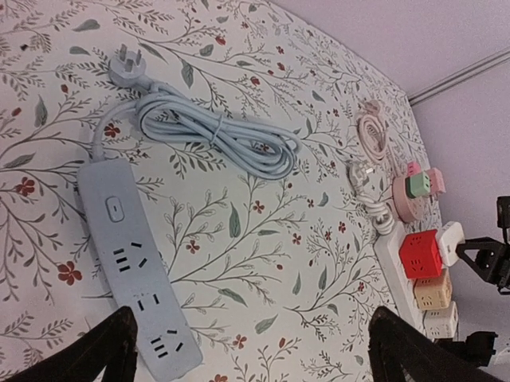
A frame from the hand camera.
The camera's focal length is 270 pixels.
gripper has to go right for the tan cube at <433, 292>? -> Yep.
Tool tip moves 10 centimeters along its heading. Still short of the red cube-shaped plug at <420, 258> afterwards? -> Yep.
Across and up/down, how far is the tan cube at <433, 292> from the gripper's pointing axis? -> 31.1 centimeters right, 23.6 centimeters down.
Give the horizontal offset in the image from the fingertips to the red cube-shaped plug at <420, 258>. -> 26.6 centimeters right.
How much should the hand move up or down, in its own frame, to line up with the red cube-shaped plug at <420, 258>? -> 17.1 centimeters down.
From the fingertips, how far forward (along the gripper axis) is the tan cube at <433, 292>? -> About 20.4 centimeters.
